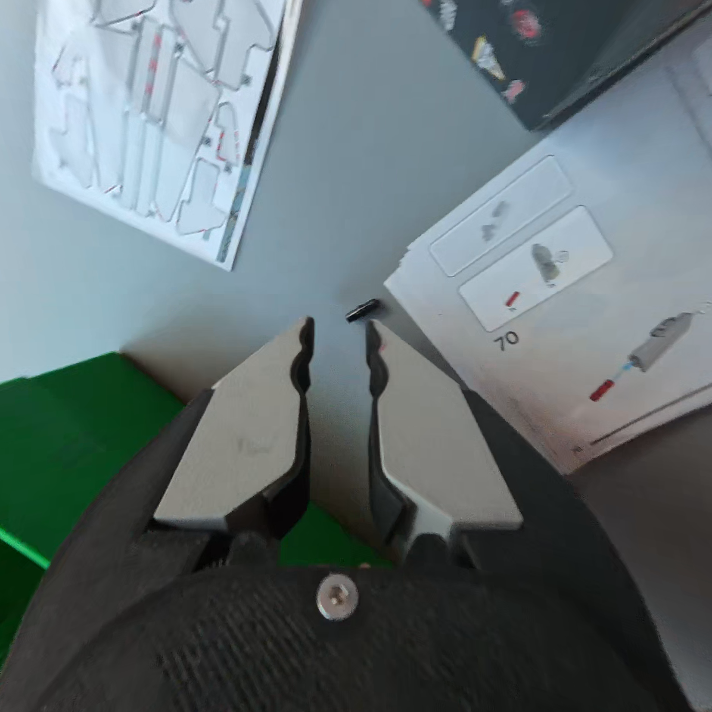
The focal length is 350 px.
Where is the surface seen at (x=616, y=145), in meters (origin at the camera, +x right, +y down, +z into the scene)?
(0.091, -0.074, 0.127)

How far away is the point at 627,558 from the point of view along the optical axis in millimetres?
195

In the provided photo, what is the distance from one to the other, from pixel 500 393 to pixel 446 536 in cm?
11.7

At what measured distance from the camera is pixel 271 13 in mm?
130

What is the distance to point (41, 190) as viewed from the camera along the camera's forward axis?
17.1cm

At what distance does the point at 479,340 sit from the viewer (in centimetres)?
16.1

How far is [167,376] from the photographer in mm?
201

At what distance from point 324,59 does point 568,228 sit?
0.378 feet

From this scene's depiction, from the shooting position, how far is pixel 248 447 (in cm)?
7.7

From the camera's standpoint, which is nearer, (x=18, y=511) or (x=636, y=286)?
(x=18, y=511)

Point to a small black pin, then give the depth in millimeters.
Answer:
(362, 310), 163 millimeters

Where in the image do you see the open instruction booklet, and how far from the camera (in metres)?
(577, 321), 0.150 metres

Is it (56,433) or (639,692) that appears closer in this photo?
(639,692)

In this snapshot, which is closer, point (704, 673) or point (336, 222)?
point (336, 222)

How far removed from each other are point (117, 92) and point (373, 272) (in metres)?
0.138

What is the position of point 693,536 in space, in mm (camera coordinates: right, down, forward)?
(170, 91, 183)

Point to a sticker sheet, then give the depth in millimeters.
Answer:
[160,89], 146 millimeters

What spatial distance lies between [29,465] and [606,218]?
0.234m

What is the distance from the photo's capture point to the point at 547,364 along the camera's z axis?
159mm

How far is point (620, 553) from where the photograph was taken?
194mm
